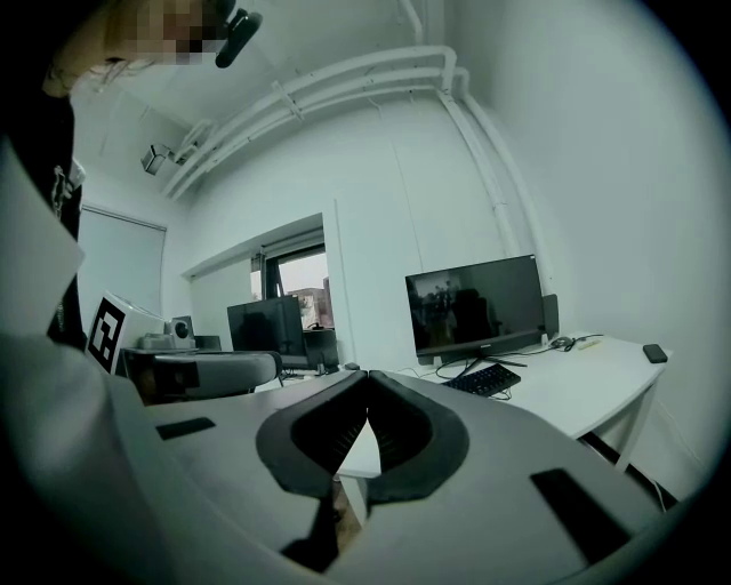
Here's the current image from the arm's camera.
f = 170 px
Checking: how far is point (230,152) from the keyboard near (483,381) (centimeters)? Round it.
approx. 264 cm
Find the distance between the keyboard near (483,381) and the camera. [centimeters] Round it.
approx. 52 cm
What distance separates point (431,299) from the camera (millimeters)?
approx. 730 mm
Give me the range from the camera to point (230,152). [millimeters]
approx. 1238 mm
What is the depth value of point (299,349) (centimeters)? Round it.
approx. 82 cm
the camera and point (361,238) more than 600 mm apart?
yep
